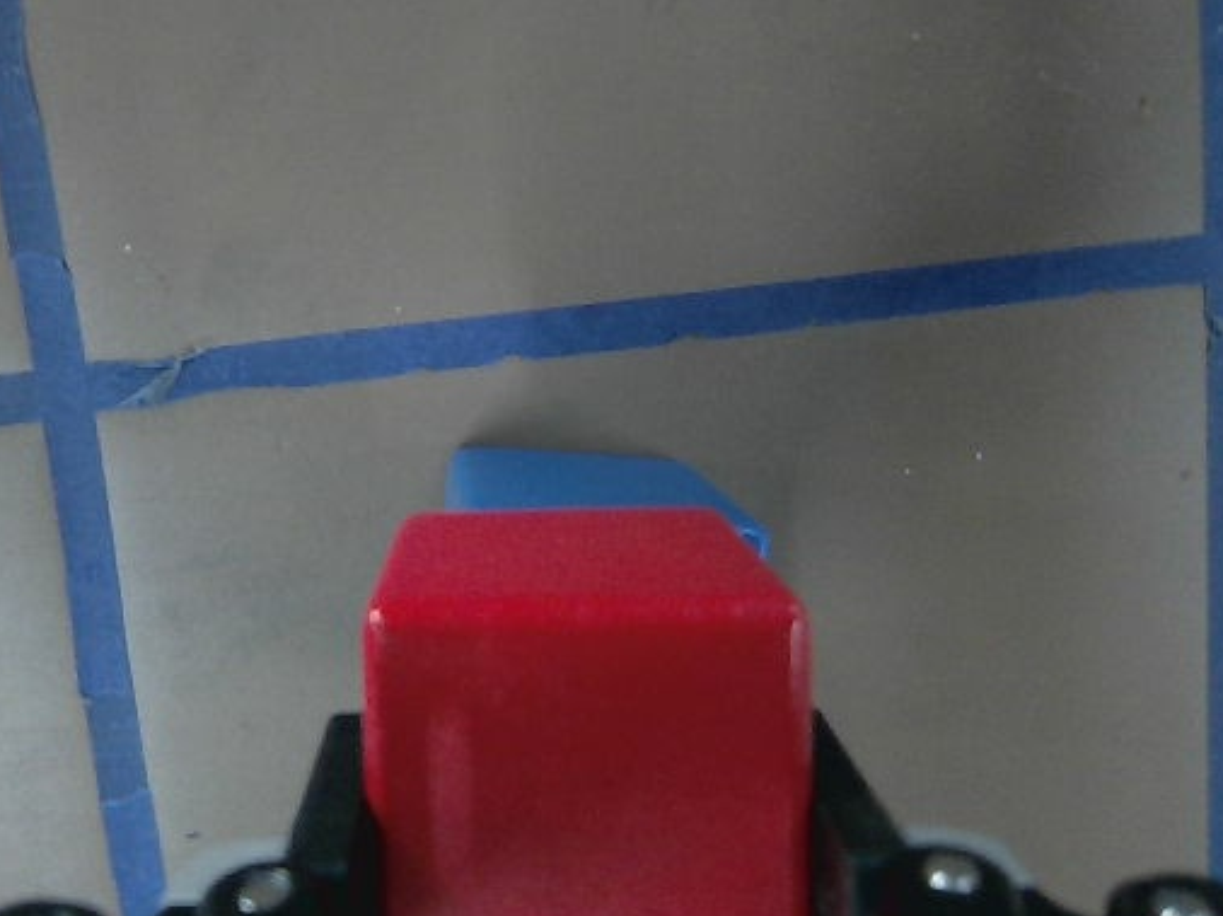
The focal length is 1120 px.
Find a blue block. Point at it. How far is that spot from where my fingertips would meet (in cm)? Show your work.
Where the fingertips would meet: pixel (570, 769), depth ≈ 16.0 cm
Blue block: pixel (590, 482), depth ≈ 21.7 cm
Forward = object depth − fingertip depth = 21.7 − 16.0 = 5.7 cm
Right of the fingertips ≈ 0.8 cm
Down from the fingertips ≈ -3.5 cm
Straight-line distance = √(forward² + right² + down²) = √(5.7² + 0.8² + (-3.5)²) = 6.7 cm
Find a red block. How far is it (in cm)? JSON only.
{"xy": [586, 731], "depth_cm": 12.4}
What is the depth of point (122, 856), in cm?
22.8
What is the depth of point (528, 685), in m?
0.124
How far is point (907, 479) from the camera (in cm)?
23.0
